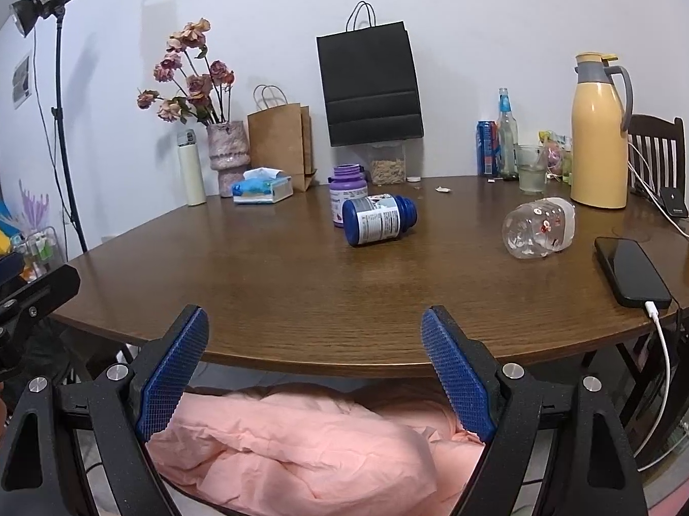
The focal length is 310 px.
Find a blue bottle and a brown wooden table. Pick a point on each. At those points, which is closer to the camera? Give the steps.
Blue bottle: pixel (379, 218), depth ≈ 40.9 cm
Brown wooden table: pixel (270, 283), depth ≈ 35.3 cm
Depths: 35.3 < 40.9
Closer to the camera: brown wooden table
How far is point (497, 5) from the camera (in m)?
0.675
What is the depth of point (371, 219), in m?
0.408
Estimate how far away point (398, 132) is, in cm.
76.9
